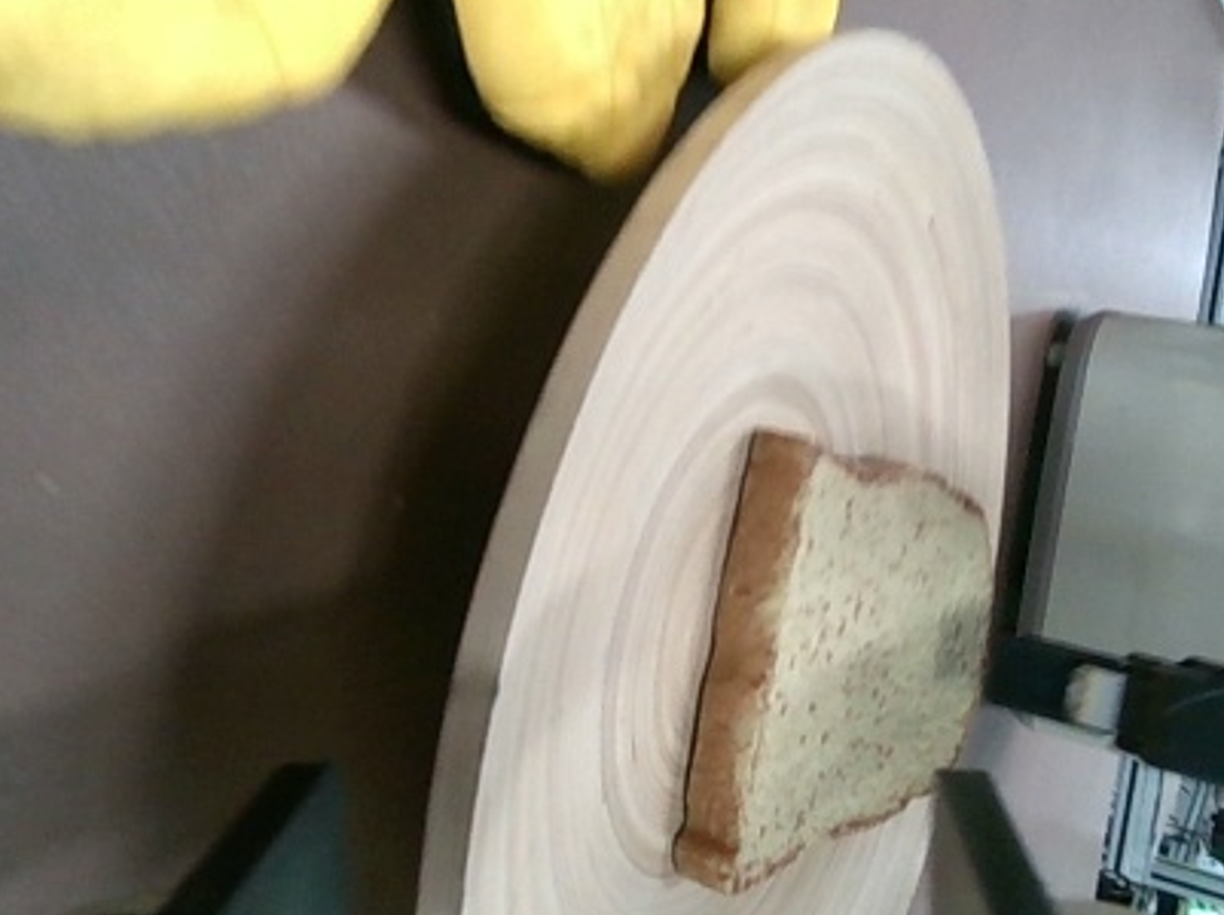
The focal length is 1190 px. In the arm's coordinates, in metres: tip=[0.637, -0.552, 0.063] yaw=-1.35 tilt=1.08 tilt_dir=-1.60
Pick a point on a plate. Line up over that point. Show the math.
Plate: pixel (731, 425)
Spot straight below the gripper: (482, 798)
Offset right in the picture ≈ 0.125 m
Offset up in the picture ≈ 0.017 m
Picture right, in the arm's axes = (cos(yaw), sin(yaw)) = (cos(-1.35), sin(-1.35)) = (0.219, -0.976)
Picture up, in the arm's axes = (-sin(yaw), cos(yaw)) = (0.976, 0.219)
Move = offset right × picture right + offset up × picture up = 0.125 × (0.219, -0.976) + 0.017 × (0.976, 0.219) = (0.044, -0.118) m
New position = tip + move = (0.637, -0.552) + (0.044, -0.118) = (0.681, -0.670) m
Distance to move = √(0.044² + (-0.118)²) = 0.126 m
Already lined up (within 0.02 m)? 0.126 ≥ 0.02, so no
